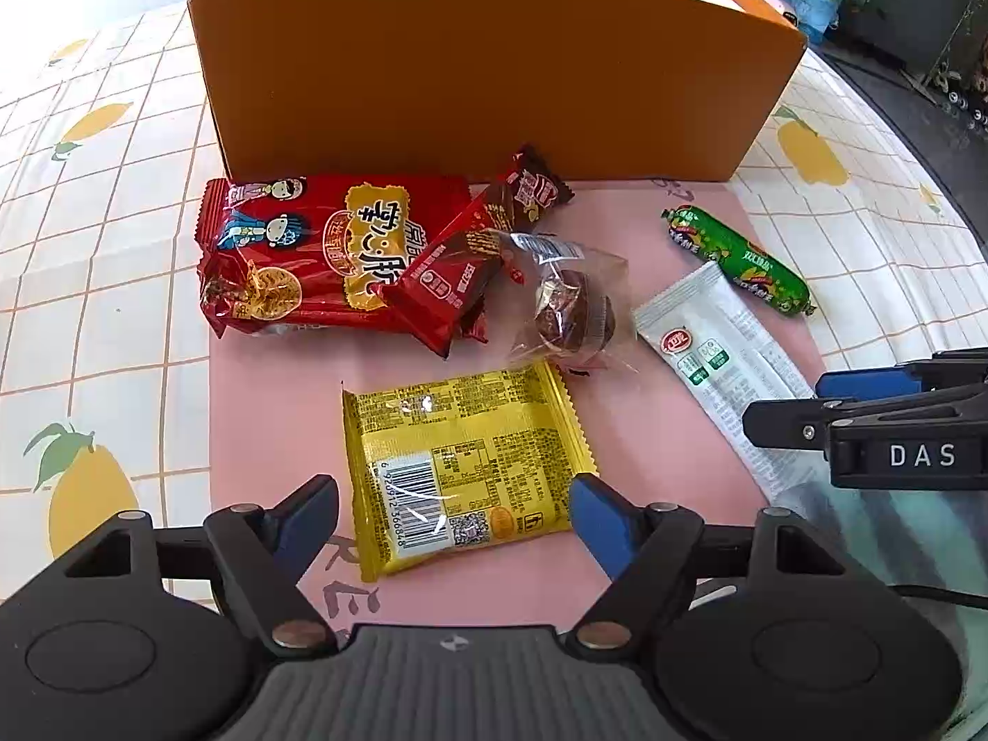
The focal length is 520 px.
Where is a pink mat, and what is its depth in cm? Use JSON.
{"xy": [270, 397], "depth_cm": 18.6}
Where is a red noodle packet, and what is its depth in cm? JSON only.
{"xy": [312, 251], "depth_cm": 18.9}
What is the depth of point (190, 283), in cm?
20.7
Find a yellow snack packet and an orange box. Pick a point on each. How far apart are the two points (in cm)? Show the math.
Yellow snack packet: at (462, 463), depth ≈ 17.1 cm
Orange box: at (485, 69), depth ≈ 18.9 cm
Gap in the image plane ≈ 15.4 cm
Depth gap = 18.9 − 17.1 = 1.8 cm
Distance = √(gap in the image plane² + depth gap²) = √(15.4² + 1.8²) = 15.5 cm
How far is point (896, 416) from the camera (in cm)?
10.9
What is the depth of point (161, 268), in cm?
21.0
